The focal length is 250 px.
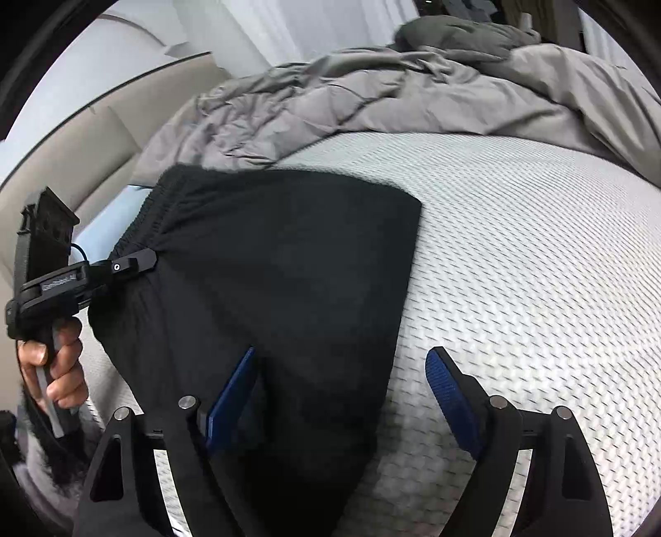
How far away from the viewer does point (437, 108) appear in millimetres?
377

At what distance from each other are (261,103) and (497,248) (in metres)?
0.831

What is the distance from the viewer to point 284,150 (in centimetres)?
55.4

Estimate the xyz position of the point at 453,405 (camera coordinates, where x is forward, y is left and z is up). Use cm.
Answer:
(8.4, -4.4, -4.6)

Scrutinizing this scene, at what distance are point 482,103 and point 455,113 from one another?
2.40 inches

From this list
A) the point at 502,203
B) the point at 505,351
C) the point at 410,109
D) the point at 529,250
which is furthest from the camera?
the point at 410,109

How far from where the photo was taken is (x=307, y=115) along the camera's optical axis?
52.6 centimetres

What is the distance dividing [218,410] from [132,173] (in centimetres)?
110.5

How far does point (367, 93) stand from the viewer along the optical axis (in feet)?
1.541

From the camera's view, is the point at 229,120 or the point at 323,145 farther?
the point at 229,120

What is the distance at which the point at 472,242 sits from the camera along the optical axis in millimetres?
201

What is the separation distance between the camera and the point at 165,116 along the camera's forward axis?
1062 millimetres

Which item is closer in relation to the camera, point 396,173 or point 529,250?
point 529,250

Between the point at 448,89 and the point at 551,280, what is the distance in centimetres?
43.8

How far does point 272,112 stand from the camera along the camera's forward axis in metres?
0.594

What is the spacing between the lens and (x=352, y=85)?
18.82 inches

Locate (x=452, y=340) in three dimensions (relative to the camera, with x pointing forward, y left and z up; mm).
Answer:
(158, -76, -37)

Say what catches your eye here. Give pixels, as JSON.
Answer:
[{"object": "pants", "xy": [289, 268]}]
